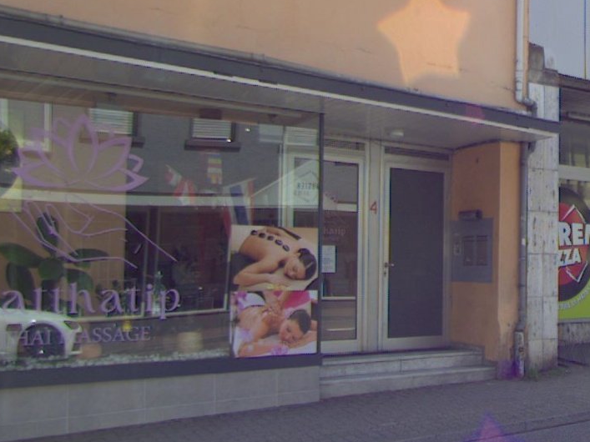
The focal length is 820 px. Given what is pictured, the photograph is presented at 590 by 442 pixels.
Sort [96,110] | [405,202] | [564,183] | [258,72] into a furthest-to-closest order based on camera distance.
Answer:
[564,183] > [405,202] > [96,110] > [258,72]

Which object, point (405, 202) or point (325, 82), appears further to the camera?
point (405, 202)

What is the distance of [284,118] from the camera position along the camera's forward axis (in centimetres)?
925

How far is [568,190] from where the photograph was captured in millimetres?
11983

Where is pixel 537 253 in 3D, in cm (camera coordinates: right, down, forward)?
(295, 39, 970)

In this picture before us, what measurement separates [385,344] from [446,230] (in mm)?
1692

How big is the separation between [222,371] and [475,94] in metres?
4.13

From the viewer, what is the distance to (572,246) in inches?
471

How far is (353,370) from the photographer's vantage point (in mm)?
8804

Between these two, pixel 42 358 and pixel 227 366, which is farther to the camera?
pixel 227 366

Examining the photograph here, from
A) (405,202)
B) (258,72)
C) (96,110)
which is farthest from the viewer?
(405,202)

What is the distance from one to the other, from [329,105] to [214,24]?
206cm

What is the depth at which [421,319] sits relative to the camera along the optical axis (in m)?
10.4

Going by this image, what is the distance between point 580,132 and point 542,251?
472 cm

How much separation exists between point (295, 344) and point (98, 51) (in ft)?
10.7

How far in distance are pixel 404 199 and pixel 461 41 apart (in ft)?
6.72

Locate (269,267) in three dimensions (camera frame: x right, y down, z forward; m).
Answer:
(-0.21, 0.43, 8.18)

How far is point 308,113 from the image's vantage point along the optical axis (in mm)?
9013

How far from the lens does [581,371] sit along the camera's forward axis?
9276 mm

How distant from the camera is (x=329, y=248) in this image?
9767 mm

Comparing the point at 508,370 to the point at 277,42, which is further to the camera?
the point at 508,370

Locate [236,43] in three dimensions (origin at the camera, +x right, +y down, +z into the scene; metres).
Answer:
(-0.50, -1.61, 8.14)

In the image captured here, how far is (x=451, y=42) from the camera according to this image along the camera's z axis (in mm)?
9233
